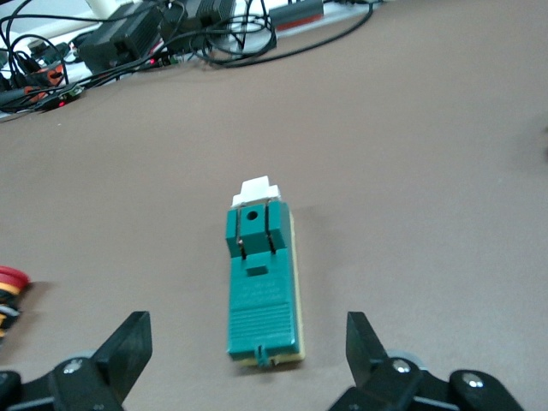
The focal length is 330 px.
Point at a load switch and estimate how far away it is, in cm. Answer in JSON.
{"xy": [259, 287], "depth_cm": 22.1}
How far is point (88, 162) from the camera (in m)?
0.46
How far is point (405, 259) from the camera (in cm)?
23.9
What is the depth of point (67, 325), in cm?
28.2
